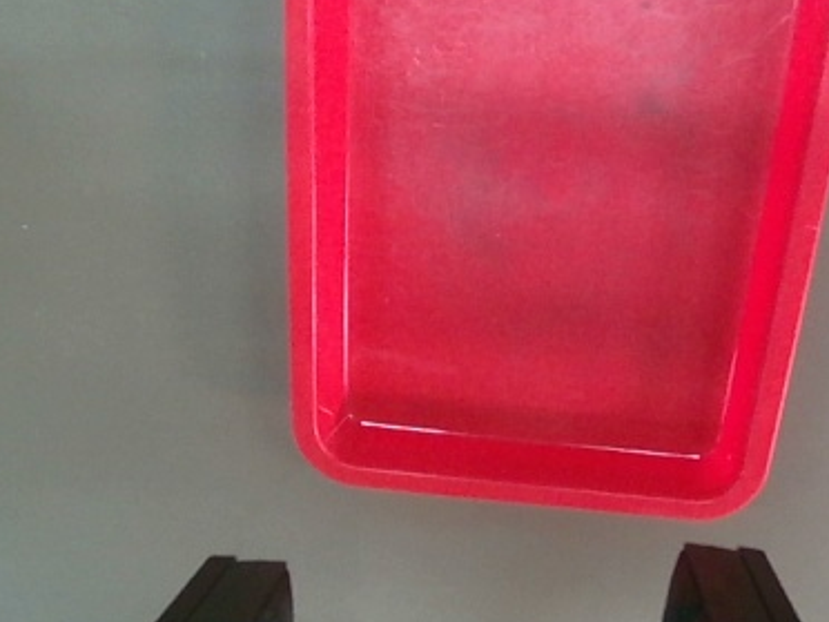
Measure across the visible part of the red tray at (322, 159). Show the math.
Real size ≈ 26.5 cm
Edge pixels: (289, 152), (826, 203)
Apparent size = √((826 − 289)² + (203 − 152)²) = 539 px
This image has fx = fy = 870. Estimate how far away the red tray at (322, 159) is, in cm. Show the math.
Depth = focal length × real size / apparent size = 870 × 26.5 / 539 = 42.8 cm
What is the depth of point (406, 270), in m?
0.47
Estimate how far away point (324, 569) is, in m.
0.55
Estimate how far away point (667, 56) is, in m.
0.42
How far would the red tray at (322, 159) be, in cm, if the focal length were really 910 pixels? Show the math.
Depth = focal length × real size / apparent size = 910 × 26.5 / 539 = 44.7 cm
